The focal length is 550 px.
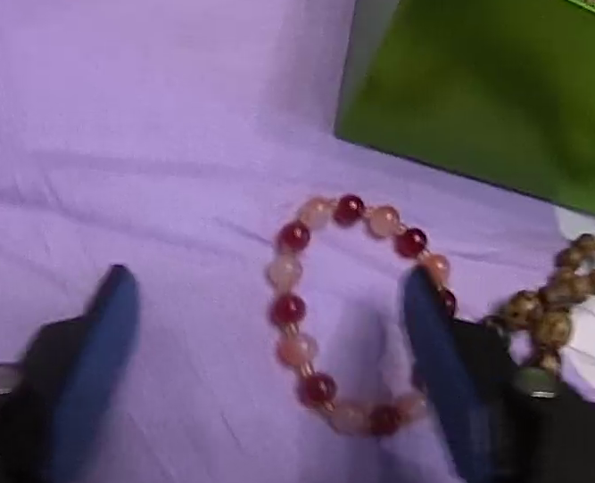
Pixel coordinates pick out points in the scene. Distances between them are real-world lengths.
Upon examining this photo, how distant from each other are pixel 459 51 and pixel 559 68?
2.6cm

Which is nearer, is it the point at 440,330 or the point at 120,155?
the point at 440,330

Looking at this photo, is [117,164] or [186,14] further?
[186,14]

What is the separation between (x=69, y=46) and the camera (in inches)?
5.93

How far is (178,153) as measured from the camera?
0.15 meters

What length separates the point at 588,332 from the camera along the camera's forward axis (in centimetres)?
15.5

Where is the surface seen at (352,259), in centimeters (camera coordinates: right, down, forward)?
(1.5, 0.5, 14.6)

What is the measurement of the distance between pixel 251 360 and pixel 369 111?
74 mm

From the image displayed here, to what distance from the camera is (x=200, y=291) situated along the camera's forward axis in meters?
0.13

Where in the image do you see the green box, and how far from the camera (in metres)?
(580,122), 0.134 metres

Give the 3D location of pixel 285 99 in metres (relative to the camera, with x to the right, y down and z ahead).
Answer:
(-0.003, -0.043, 0.163)

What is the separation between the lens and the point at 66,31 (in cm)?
15.2

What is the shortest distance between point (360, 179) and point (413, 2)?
5.8cm

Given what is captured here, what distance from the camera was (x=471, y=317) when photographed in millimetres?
148

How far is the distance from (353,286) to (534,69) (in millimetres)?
72

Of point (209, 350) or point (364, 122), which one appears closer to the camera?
point (209, 350)

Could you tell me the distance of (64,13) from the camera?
0.15m

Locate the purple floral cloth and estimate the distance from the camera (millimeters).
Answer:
(55, 31), 152 millimeters

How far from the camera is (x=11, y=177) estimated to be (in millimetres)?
131
